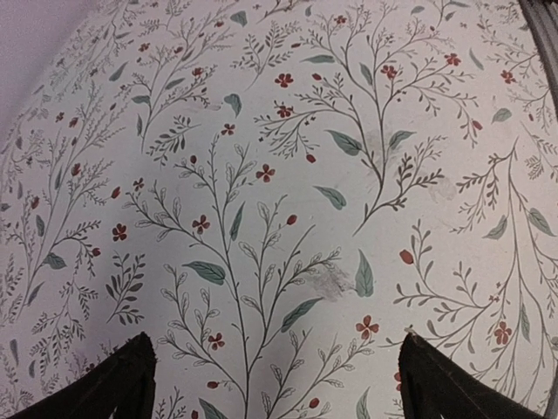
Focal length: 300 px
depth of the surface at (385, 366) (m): 0.167
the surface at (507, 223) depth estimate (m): 0.178
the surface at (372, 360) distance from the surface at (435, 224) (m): 0.103
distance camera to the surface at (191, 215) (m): 0.224
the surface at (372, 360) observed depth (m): 0.169
